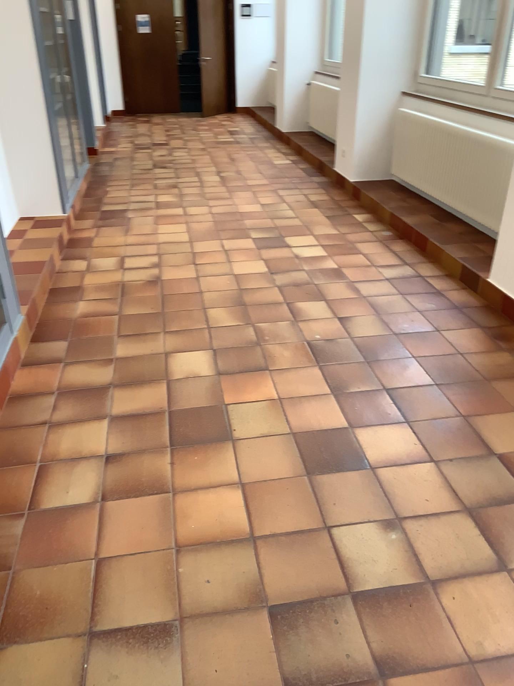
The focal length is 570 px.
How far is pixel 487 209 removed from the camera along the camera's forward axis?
4090 millimetres

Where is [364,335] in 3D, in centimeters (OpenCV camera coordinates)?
(59, 0, 311)

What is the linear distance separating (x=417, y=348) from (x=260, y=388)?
92 cm

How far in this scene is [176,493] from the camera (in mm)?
2039

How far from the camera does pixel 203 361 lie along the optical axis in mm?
2854

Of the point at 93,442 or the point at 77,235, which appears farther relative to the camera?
the point at 77,235

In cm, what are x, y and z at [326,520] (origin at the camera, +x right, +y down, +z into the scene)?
(24, 62, 192)

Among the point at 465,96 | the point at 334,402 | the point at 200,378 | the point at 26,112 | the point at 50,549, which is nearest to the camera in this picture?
the point at 50,549

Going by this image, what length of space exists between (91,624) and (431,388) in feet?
5.73

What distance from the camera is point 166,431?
2363 millimetres

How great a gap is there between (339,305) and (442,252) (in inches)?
45.4

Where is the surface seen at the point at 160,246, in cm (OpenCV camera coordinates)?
(-74, -69, 440)

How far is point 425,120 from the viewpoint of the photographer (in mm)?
4555

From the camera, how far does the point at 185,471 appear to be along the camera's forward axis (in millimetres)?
2145

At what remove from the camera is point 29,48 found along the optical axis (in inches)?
159

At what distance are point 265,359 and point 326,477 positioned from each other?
89cm

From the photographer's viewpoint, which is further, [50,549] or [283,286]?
[283,286]

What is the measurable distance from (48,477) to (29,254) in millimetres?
2189

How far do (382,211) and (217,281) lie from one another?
197 centimetres

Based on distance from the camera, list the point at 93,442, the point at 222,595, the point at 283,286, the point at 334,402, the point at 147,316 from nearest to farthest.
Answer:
the point at 222,595 → the point at 93,442 → the point at 334,402 → the point at 147,316 → the point at 283,286

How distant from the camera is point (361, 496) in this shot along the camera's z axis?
2021mm

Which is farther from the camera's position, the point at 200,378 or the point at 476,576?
the point at 200,378

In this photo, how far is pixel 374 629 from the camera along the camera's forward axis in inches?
61.6
